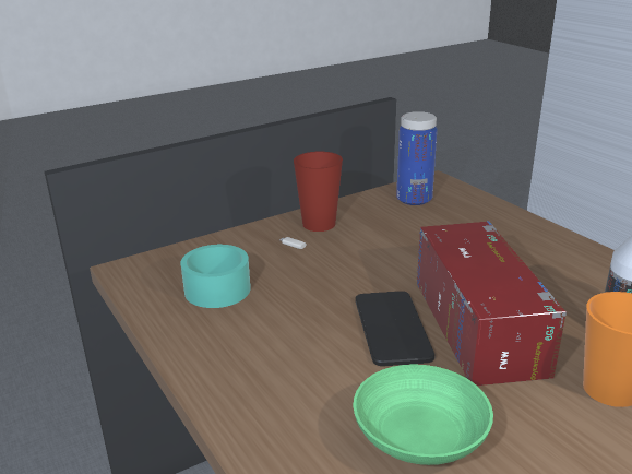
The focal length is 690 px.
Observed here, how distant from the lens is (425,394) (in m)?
0.732

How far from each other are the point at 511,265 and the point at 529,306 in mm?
87

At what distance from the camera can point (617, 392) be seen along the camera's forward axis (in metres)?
0.718

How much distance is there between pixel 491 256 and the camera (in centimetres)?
84.1

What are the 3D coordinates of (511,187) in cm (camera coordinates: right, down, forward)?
(78.8, -19.9, 282.9)

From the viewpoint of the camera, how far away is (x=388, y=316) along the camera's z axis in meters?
0.872

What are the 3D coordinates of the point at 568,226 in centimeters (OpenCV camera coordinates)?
(52.0, -2.1, 145.1)

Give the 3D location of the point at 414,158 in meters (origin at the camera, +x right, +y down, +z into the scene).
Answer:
(0.161, -0.128, 1.145)

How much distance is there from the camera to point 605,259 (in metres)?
1.009

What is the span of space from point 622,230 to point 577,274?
0.436m

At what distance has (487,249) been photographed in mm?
856

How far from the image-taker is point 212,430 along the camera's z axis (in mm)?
701

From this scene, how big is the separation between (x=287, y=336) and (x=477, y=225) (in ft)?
0.954

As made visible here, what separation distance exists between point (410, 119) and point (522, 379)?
1.669 feet

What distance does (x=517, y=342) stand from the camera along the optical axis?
2.430ft

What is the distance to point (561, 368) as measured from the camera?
787mm

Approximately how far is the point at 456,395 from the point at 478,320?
3.22 inches
